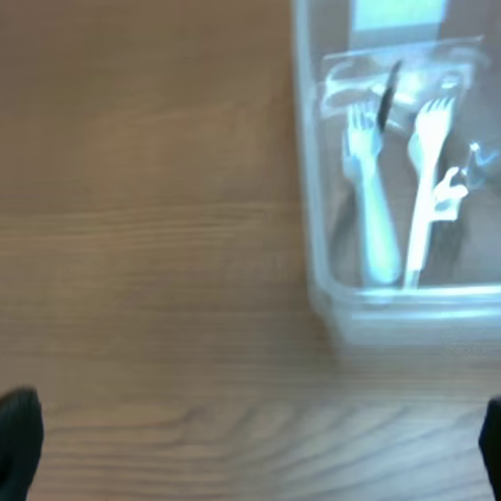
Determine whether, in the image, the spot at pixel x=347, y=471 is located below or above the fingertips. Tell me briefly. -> In the image, the spot at pixel x=347, y=471 is below the fingertips.
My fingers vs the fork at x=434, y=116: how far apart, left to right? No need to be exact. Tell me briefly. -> 15 cm to the right or so.
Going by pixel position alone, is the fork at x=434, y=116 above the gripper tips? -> Yes.
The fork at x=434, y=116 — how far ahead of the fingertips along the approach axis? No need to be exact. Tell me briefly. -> Around 33 cm to go.
